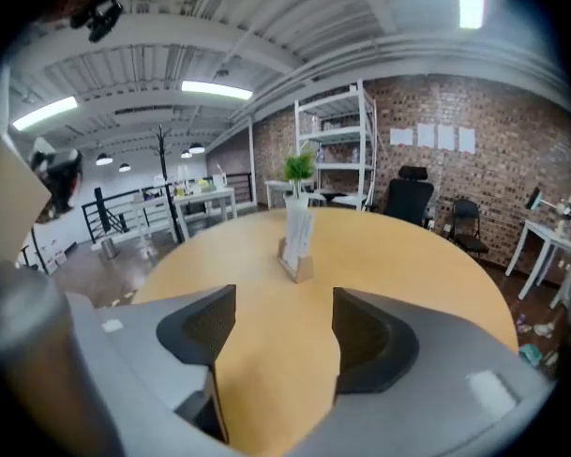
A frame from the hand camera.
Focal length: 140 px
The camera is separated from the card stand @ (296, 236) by 343 mm.
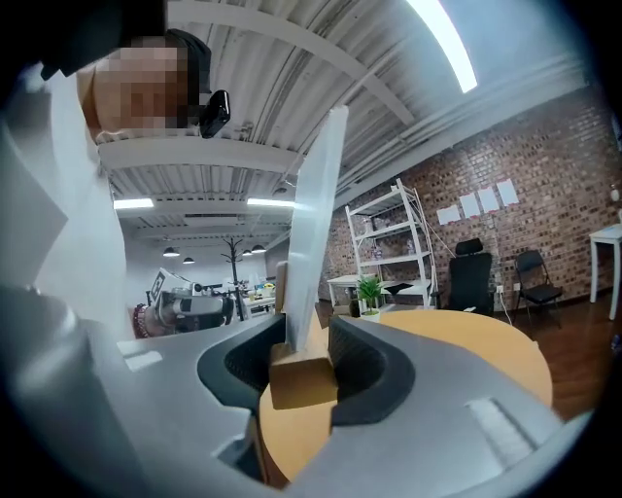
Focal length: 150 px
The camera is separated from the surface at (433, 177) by 1746 mm.
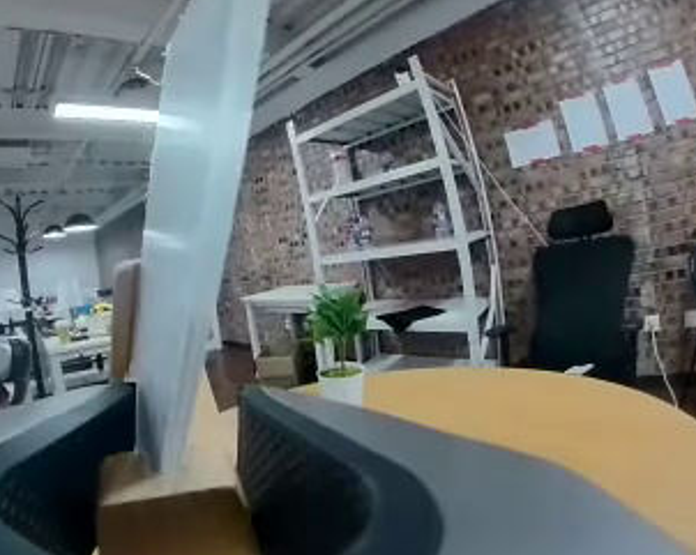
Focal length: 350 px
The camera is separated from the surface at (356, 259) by 2353 mm.
